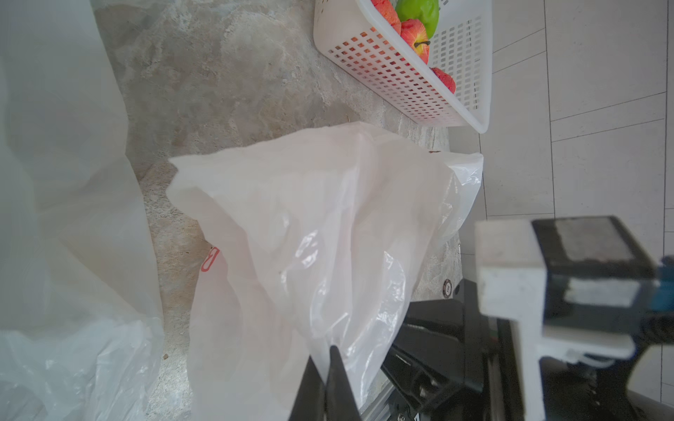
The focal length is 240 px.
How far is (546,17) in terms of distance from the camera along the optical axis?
1.445 feet

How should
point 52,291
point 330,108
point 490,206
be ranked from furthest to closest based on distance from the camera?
point 490,206 → point 330,108 → point 52,291

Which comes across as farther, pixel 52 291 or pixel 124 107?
pixel 124 107

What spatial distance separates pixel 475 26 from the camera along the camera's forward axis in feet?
1.413

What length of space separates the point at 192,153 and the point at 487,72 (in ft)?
1.589

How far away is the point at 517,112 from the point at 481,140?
8.2 centimetres

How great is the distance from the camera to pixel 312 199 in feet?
0.276

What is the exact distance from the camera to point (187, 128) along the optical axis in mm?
206

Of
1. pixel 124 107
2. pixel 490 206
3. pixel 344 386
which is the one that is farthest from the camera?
pixel 490 206

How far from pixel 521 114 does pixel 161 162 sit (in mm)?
646

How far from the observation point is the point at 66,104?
0.159 metres

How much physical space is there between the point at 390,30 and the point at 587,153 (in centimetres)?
49.2

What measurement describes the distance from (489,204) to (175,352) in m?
0.665

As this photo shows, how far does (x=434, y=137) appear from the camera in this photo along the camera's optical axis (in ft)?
1.663

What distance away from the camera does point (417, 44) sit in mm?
327

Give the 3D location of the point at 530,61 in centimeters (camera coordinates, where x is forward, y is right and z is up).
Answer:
(46.9, 40.1, 29.2)

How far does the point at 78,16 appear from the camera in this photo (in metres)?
0.162

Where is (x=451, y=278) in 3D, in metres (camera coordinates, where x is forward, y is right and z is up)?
(0.559, 0.289, -0.135)

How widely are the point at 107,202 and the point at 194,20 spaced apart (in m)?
0.164

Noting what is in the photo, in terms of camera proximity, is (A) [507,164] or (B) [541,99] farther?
(A) [507,164]

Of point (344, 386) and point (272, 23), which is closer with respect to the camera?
point (344, 386)

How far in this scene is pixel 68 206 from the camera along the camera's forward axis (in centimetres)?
16.0

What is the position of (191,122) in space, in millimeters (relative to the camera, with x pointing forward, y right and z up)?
(207, -122, 78)
